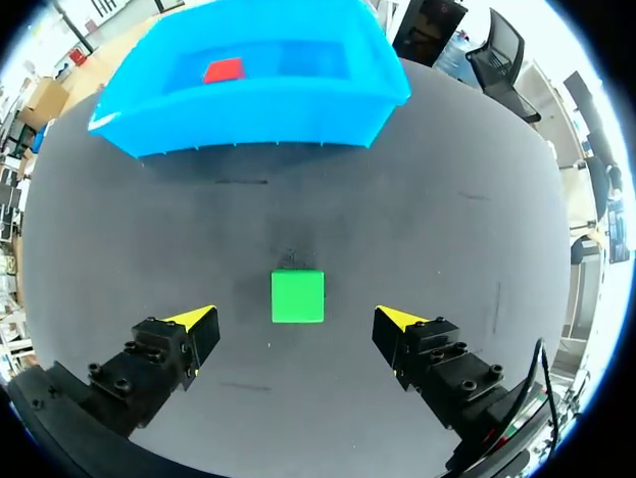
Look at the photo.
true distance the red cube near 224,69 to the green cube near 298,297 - 18.2 centimeters
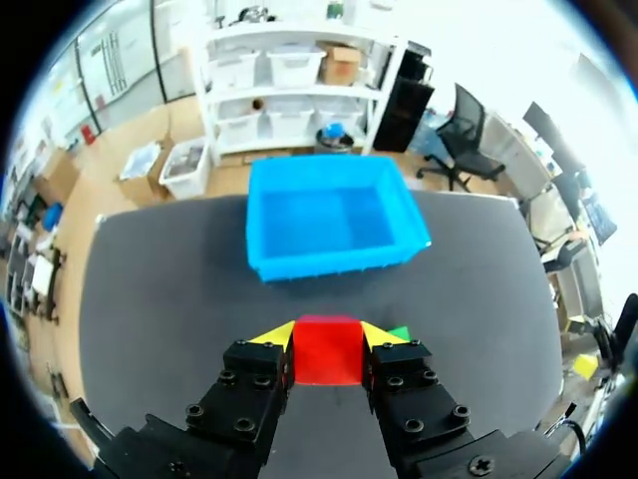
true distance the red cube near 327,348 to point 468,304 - 33.0 centimeters
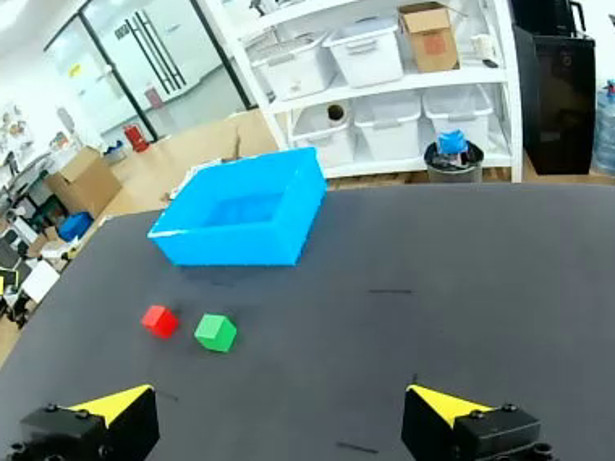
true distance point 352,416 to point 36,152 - 543.1 centimeters
